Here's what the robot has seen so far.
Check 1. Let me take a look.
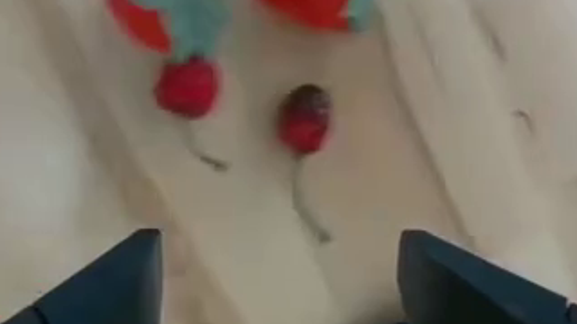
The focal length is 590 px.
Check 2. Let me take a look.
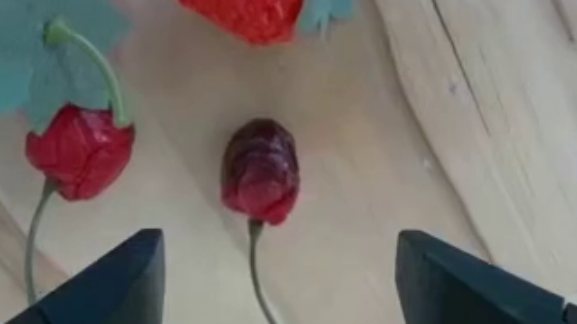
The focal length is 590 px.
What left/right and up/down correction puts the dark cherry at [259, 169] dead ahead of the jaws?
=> left 0.7 centimetres, then up 0.7 centimetres
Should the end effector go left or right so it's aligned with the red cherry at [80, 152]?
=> left
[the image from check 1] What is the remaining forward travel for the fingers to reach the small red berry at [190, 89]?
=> 9.5 centimetres
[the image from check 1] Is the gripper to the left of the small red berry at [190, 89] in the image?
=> no
